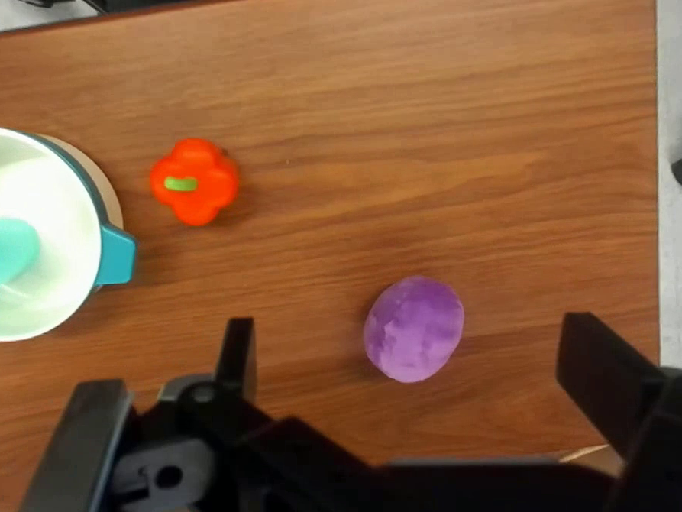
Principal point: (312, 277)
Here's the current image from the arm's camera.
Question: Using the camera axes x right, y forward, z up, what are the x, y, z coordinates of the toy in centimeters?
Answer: (6.4, 34.9, -3.2)

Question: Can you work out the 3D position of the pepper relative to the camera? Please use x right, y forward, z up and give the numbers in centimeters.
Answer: (-6.6, 31.5, 5.3)

